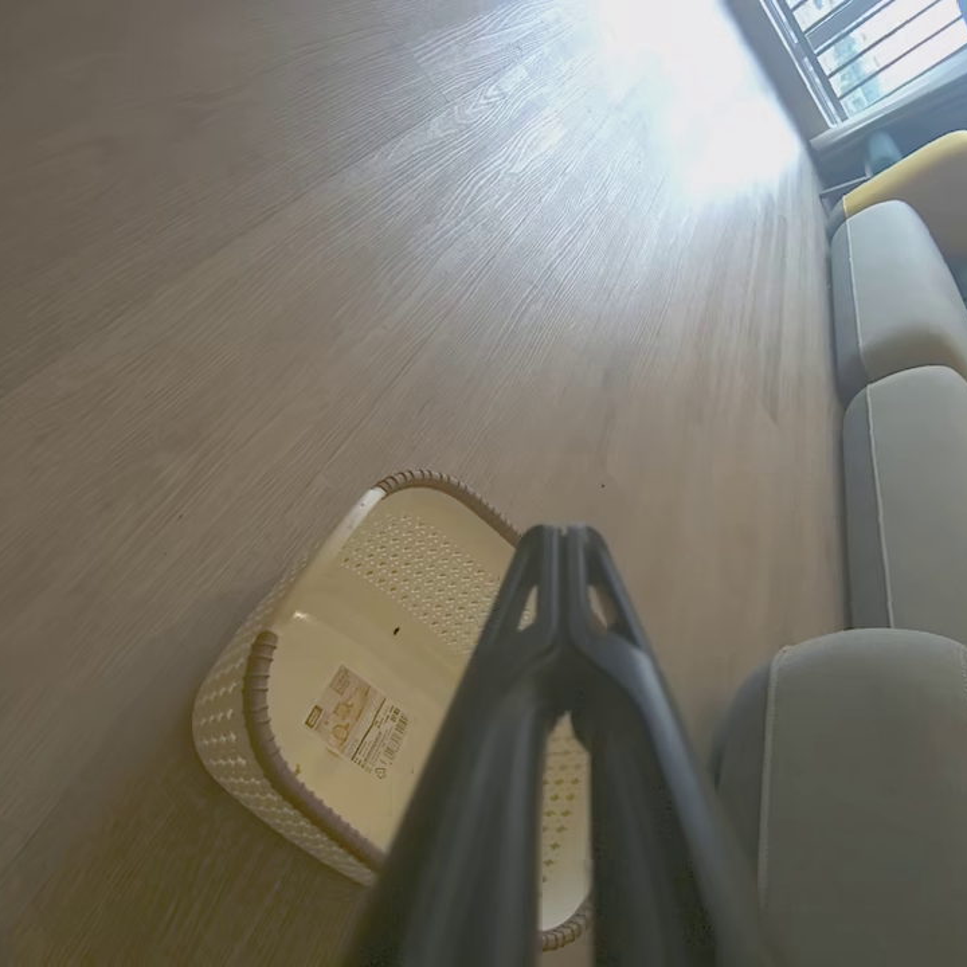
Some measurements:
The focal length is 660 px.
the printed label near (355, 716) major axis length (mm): 76
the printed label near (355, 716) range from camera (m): 0.51
